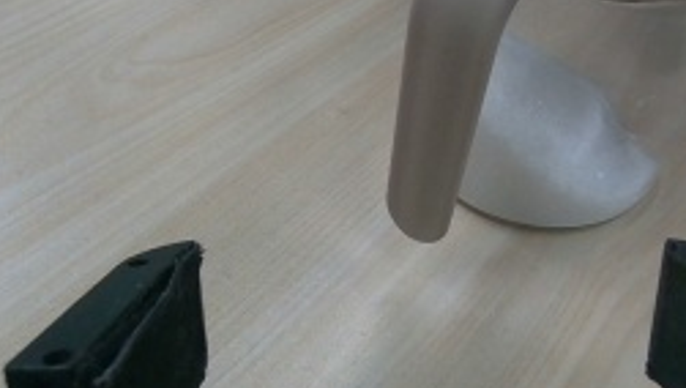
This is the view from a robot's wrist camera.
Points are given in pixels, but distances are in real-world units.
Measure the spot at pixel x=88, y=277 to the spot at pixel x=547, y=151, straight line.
About 14 centimeters
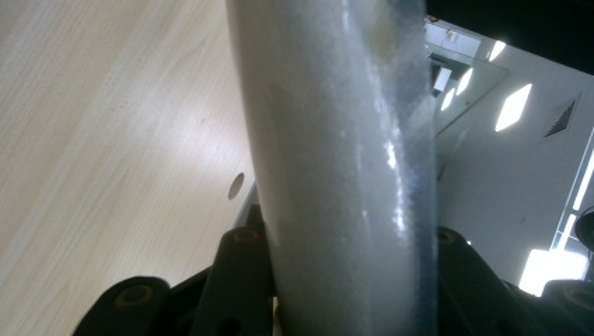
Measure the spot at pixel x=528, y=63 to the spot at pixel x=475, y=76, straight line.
About 49 centimeters
